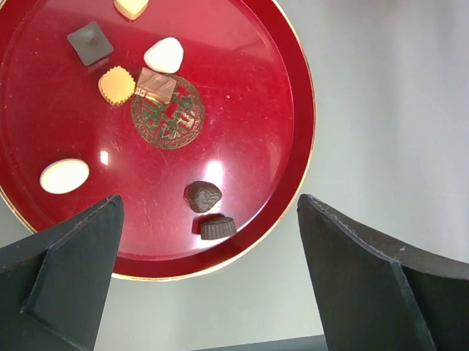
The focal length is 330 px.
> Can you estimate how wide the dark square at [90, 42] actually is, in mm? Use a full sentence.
The breadth of the dark square at [90, 42] is about 26 mm.
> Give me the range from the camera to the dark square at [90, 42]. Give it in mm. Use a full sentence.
The distance between the lens and the dark square at [90, 42] is 260 mm.
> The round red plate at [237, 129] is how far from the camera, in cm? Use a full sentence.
Measured from the camera, the round red plate at [237, 129] is 33.1 cm away.
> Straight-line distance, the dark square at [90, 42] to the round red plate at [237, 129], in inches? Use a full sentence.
As the crow flies, the dark square at [90, 42] to the round red plate at [237, 129] is 6.2 in.
